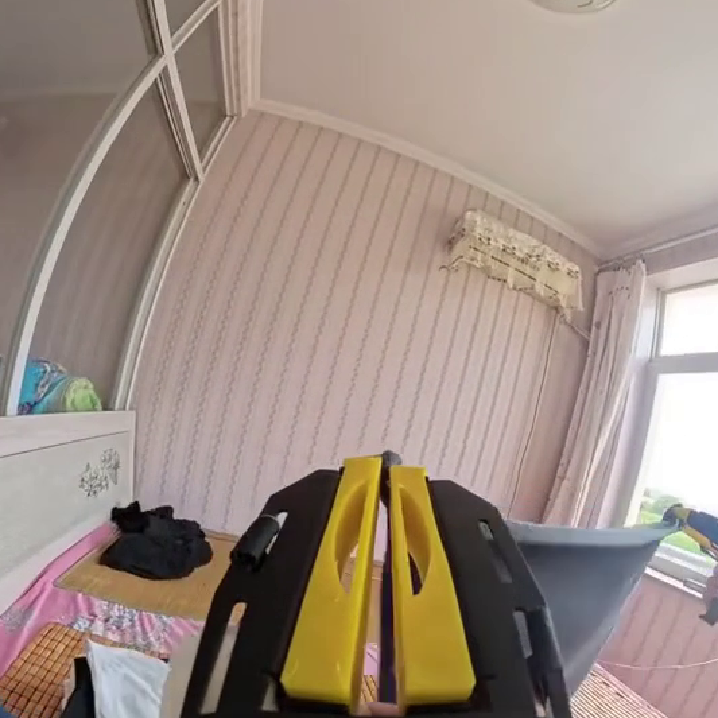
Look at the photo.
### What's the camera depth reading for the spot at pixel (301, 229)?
2.07 m.

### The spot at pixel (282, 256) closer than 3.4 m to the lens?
Yep.

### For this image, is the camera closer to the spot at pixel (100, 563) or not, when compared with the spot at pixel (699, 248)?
Yep.

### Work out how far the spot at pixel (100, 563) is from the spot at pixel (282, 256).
1.68 m.

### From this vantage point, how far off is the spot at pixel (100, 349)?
1.59 m.

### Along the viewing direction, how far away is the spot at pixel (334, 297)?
2.06 m.

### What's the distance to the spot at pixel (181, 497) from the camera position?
1.85 m.

